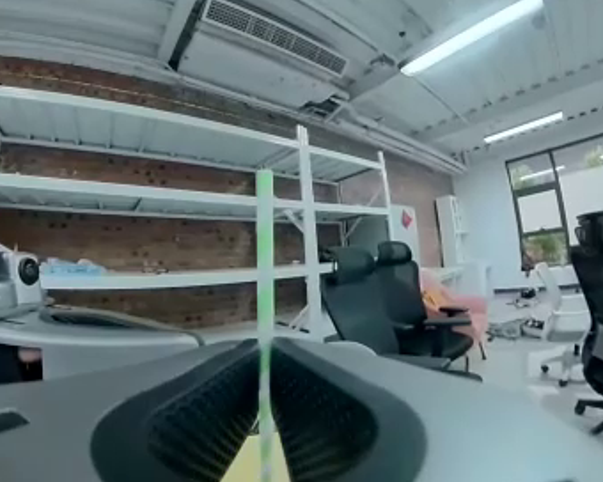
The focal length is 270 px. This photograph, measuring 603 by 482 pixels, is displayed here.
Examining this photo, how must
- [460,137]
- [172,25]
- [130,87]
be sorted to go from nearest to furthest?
[172,25]
[130,87]
[460,137]

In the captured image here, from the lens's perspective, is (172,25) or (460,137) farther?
(460,137)

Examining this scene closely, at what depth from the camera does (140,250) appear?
5.076 feet

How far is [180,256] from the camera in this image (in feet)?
5.619

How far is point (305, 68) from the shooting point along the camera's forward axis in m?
1.852

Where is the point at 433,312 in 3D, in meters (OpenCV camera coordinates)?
(0.983, 0.551, 1.927)

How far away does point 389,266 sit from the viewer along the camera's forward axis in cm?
202.8

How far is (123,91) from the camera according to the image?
1.445 m

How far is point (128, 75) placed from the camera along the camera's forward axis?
145.8 cm

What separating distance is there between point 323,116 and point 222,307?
6.729ft

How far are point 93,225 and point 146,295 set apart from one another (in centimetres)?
55.2

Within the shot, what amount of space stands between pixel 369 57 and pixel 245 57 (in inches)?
48.43

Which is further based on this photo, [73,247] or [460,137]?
[460,137]

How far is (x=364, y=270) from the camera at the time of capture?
135.3 centimetres

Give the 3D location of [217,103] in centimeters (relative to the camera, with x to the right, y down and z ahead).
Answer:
(-68.5, -112.2, 193.0)

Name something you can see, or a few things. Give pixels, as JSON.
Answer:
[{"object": "straw", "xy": [265, 280]}]

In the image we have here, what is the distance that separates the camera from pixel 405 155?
3.611 meters

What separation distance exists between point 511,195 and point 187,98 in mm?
4877
